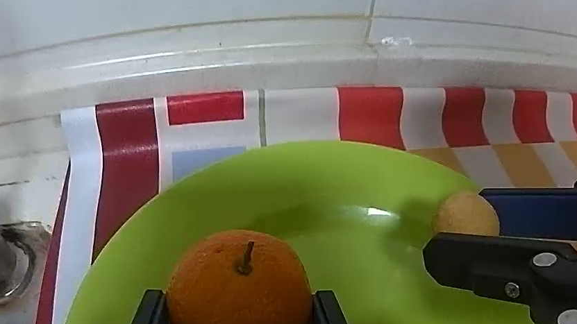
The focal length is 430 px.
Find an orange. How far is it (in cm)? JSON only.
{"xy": [237, 293], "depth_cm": 9.8}
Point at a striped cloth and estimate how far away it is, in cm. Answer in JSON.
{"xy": [522, 139], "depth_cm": 24.6}
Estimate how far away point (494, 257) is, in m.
0.107
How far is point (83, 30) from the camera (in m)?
0.206
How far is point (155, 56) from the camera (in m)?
0.219
